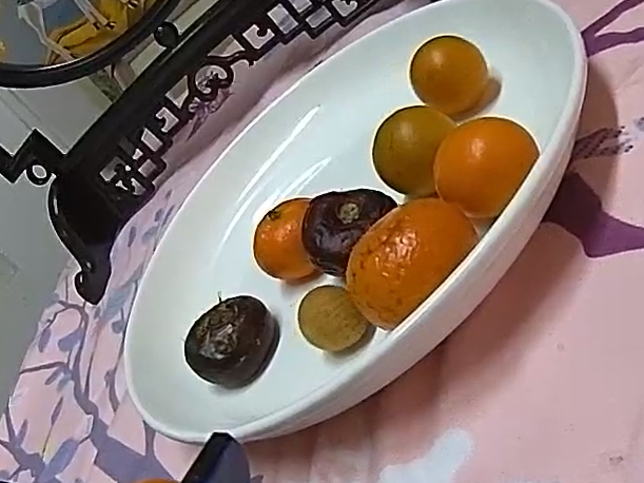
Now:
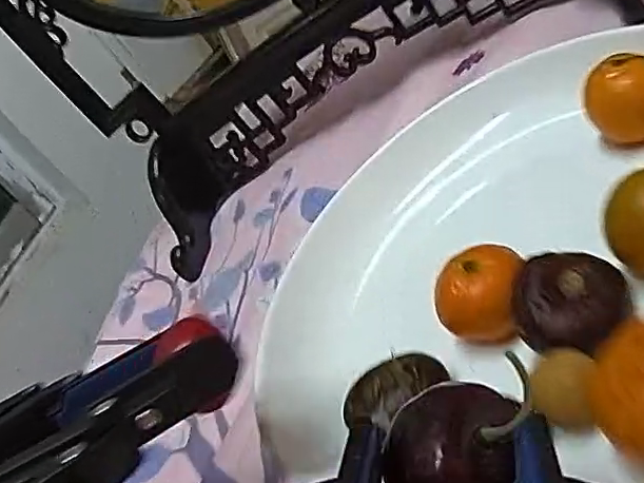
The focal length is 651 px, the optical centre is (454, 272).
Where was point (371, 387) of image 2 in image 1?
[201, 327]
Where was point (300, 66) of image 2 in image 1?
[169, 97]
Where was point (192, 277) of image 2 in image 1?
[96, 300]
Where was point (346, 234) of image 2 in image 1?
[200, 222]
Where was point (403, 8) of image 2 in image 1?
[250, 33]
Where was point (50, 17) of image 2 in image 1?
out of view
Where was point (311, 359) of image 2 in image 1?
[174, 329]
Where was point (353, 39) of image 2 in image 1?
[212, 66]
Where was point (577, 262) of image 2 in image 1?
[354, 195]
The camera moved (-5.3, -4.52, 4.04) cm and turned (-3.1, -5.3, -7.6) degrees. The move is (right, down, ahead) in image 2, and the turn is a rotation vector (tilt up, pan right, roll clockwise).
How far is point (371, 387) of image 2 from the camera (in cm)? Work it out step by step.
Match in image 1: (201, 327)
Lens distortion: too large to triangulate
Estimated depth ≈ 22.9 cm
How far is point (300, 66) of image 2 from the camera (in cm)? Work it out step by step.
Match in image 1: (169, 97)
Lens distortion: too large to triangulate
Estimated depth ≈ 46.1 cm
